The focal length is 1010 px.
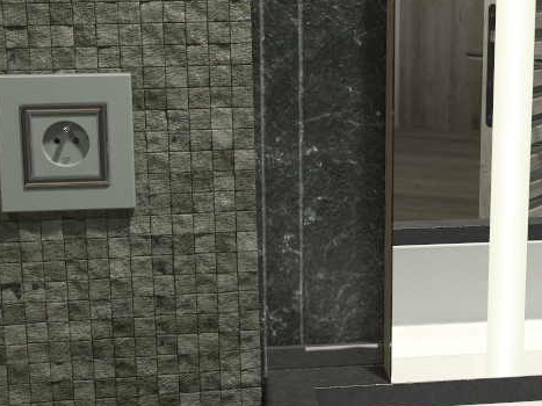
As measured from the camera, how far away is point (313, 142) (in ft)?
3.23

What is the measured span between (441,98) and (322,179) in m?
0.15

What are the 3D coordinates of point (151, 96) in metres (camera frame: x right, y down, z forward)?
(-0.11, -0.10, 0.96)

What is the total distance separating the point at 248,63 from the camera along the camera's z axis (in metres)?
0.96

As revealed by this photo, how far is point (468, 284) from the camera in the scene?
0.98 metres

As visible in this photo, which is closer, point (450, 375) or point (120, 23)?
point (120, 23)

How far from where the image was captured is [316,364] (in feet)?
3.42

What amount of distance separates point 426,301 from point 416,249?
53mm

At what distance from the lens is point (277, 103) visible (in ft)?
3.19

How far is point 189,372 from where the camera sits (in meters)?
1.03

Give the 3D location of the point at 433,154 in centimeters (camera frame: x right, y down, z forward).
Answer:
(15, -5, 95)

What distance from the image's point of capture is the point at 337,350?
1039 mm

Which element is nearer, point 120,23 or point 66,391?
point 120,23

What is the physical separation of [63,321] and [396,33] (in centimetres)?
43

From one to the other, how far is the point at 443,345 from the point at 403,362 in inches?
1.7

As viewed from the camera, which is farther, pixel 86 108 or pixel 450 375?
pixel 450 375

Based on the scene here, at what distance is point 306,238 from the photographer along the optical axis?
1.01m

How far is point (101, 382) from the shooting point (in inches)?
40.5

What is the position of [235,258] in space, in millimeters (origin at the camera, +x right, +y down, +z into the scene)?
(-34, 53, 1006)

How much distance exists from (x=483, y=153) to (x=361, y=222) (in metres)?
0.14

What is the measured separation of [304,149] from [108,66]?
0.20 meters
